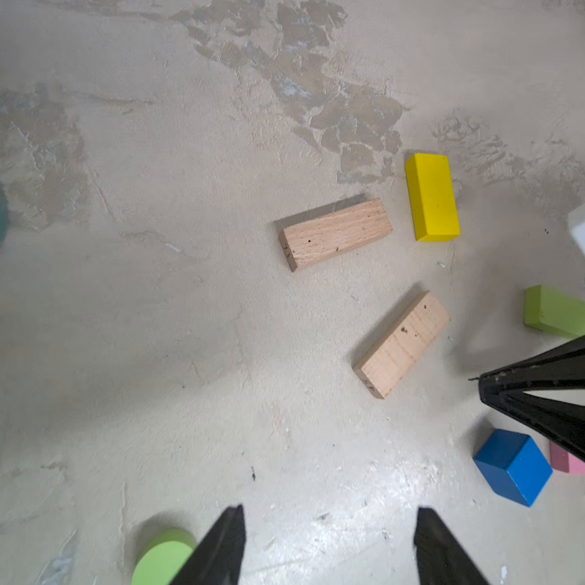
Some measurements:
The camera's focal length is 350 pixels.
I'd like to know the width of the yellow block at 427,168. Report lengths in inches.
roughly 1.3 inches
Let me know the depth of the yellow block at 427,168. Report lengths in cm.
roughly 26.1 centimeters
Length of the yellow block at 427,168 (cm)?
roughly 6.5 centimeters
